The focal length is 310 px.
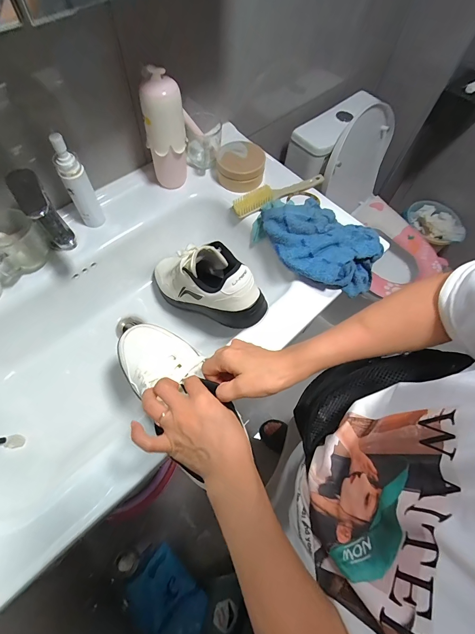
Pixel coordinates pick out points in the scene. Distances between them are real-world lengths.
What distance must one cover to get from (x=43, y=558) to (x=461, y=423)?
1.616 ft

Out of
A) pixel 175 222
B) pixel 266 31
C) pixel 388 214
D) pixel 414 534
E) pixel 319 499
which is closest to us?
pixel 414 534

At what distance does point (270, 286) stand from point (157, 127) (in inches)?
14.40

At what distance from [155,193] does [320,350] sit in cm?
53.2

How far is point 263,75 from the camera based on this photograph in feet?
3.695

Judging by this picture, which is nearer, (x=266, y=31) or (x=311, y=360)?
(x=311, y=360)

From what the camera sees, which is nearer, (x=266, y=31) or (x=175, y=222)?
(x=175, y=222)

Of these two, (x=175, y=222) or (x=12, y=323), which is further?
(x=175, y=222)

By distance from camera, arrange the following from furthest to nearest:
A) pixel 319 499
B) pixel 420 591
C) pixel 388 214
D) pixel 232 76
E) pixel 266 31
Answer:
pixel 388 214, pixel 266 31, pixel 232 76, pixel 319 499, pixel 420 591

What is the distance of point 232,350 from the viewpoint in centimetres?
36.7

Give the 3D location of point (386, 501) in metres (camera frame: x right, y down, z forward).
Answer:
(0.126, 0.155, 0.261)

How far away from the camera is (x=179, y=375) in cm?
41.5

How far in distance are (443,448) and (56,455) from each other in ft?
1.924

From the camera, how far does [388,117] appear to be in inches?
37.84

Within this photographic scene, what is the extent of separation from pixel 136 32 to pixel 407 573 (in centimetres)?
93.2

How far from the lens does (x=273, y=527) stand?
0.272 meters

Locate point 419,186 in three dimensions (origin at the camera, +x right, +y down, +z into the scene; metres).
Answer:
(0.794, -0.569, 1.353)

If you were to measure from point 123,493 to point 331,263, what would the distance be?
49.0 cm

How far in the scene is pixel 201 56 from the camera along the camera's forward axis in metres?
0.716

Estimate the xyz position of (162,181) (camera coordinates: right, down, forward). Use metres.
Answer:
(-0.163, -0.293, 0.673)

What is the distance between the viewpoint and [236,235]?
2.248 ft

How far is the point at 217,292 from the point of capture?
1.689 ft

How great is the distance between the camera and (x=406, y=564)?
0.687 ft
